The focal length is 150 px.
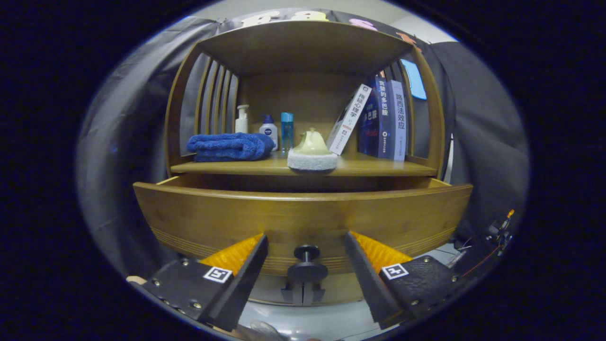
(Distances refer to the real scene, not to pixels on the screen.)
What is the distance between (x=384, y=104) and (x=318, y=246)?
39.9 cm

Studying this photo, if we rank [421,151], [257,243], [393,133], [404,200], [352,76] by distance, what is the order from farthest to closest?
1. [352,76]
2. [393,133]
3. [421,151]
4. [404,200]
5. [257,243]

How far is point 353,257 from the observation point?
110 millimetres

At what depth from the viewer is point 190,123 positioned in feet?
1.772

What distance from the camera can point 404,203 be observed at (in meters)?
0.138

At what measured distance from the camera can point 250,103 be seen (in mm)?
510

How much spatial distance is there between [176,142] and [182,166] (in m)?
0.068

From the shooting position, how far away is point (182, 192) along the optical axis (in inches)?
5.12

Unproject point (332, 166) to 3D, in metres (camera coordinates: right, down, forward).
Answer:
(0.034, -0.016, 0.211)

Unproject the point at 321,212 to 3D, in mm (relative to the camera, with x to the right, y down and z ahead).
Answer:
(13, 37, 136)

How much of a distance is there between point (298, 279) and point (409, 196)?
0.144m

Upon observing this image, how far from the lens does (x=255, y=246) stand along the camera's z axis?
0.361 feet

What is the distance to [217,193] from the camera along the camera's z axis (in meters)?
0.134

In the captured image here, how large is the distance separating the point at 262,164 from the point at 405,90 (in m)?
0.410

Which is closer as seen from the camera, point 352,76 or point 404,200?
point 404,200

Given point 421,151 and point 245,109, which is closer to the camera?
point 421,151

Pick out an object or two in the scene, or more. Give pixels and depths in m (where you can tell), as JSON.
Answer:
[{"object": "folded blue towel", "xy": [230, 146], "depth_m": 0.267}, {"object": "wooden shelf roof", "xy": [303, 45]}, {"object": "countertop", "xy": [378, 166], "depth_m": 0.247}]

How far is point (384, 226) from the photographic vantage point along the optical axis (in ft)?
0.468
